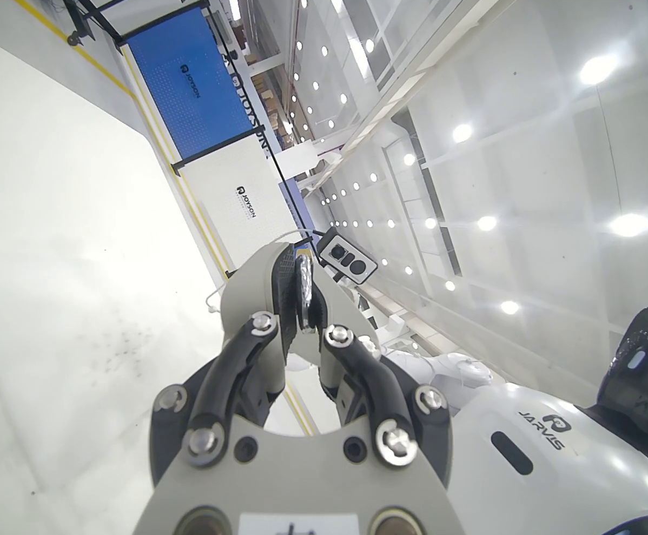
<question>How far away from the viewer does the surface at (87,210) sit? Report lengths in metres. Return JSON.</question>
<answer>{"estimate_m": 0.33}</answer>
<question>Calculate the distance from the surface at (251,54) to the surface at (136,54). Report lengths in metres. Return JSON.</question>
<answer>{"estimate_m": 6.52}</answer>
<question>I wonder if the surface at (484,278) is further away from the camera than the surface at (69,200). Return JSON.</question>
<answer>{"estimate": true}</answer>
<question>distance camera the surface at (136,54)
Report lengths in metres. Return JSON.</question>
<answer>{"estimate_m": 2.23}</answer>
